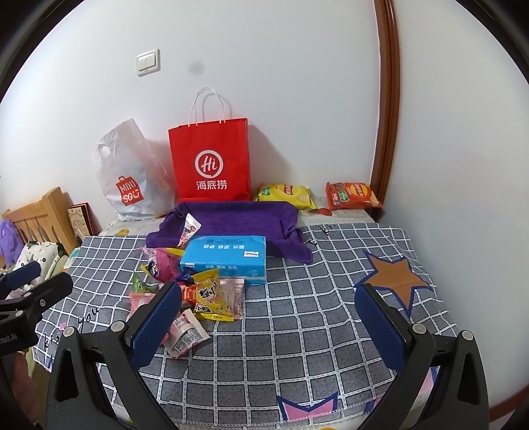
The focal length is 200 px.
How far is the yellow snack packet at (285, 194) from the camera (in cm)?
63.4
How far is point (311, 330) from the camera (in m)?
0.277
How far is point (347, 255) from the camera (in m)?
0.432
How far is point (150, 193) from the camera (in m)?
0.544
